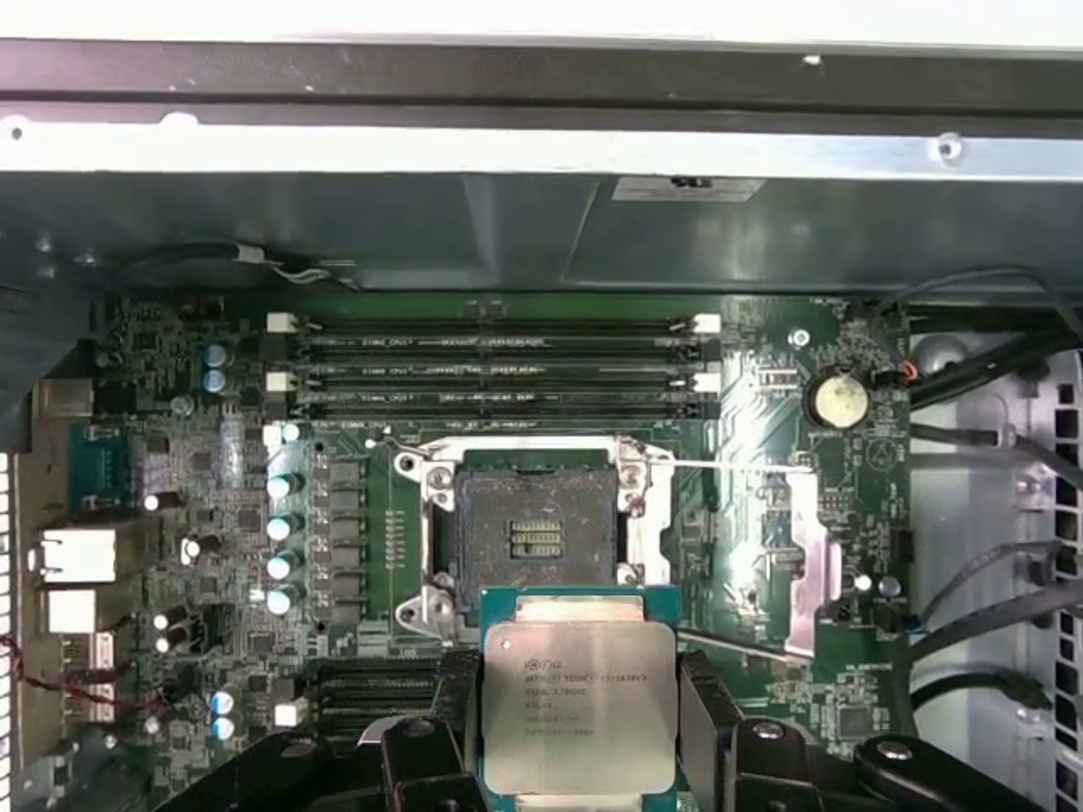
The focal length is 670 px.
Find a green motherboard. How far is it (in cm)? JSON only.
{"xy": [202, 457], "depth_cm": 24.3}
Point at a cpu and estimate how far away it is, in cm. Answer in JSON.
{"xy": [569, 696], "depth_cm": 14.7}
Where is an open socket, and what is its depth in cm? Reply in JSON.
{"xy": [533, 533], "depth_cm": 24.6}
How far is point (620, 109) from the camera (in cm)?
9.9
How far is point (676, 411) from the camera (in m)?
0.25
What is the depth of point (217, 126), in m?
0.10
